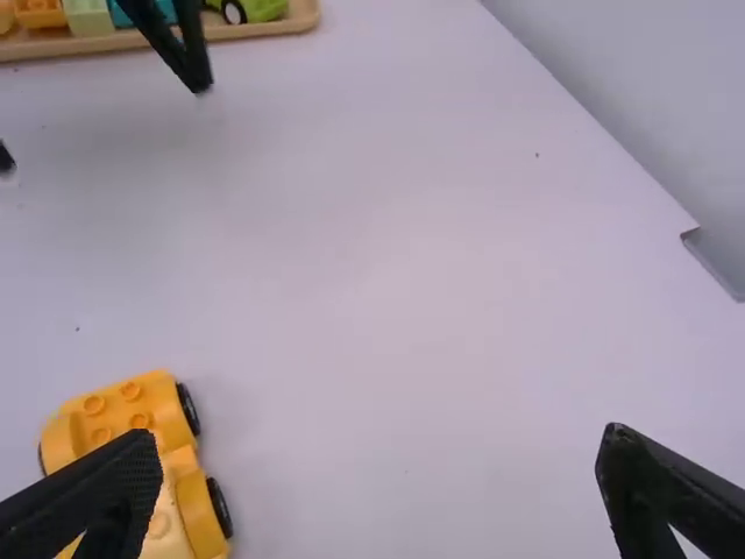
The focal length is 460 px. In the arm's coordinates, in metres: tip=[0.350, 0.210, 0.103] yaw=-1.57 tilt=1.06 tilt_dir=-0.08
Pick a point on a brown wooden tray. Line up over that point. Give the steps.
Brown wooden tray: at (21, 43)
Spot straight below the gripper: (334, 531)
Gap right in the picture ≈ -0.257 m
Gap up in the picture ≈ 0.322 m
Picture right, in the arm's axes = (cos(yaw), sin(yaw)) = (cos(-1.57), sin(-1.57)) = (0.001, -1.000)
Picture up, in the arm's axes = (-sin(yaw), cos(yaw)) = (1.000, 0.001)
Move = gap right × picture right + gap up × picture up = -0.257 × (0.001, -1.000) + 0.322 × (1.000, 0.001) = (0.322, 0.257) m
New position = tip + move = (0.350, 0.210) + (0.322, 0.257) = (0.672, 0.467) m
Distance to move = √(0.322² + 0.257²) = 0.412 m
Lined up to begin with (within 0.02 m)? 0.412 ≥ 0.02, so no
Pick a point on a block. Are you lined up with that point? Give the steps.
Block: at (89, 20)
Spot straight below the gripper: (334, 531)
Gap right in the picture ≈ -0.216 m
Gap up in the picture ≈ 0.352 m
Picture right, in the arm's axes = (cos(yaw), sin(yaw)) = (cos(-1.57), sin(-1.57)) = (0.001, -1.000)
Picture up, in the arm's axes = (-sin(yaw), cos(yaw)) = (1.000, 0.001)
Move = gap right × picture right + gap up × picture up = -0.216 × (0.001, -1.000) + 0.352 × (1.000, 0.001) = (0.352, 0.216) m
New position = tip + move = (0.350, 0.210) + (0.352, 0.216) = (0.702, 0.426) m
Distance to move = √(0.352² + 0.216²) = 0.413 m
Lined up (within 0.02 m)? 0.413 ≥ 0.02, so no
